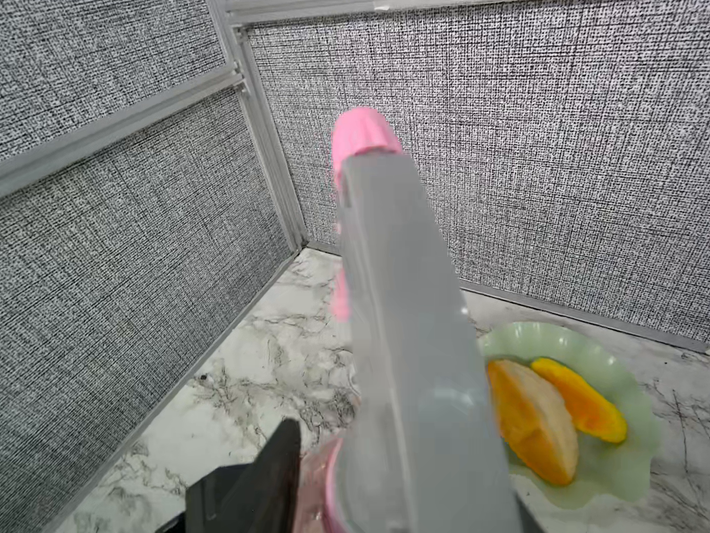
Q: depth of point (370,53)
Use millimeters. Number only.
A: 521
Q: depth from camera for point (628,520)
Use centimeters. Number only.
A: 39.5
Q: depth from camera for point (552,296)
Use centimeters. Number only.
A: 61.0
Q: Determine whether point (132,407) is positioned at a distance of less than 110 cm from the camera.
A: Yes
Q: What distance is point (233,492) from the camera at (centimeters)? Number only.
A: 7.2
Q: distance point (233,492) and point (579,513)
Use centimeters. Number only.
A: 50.0
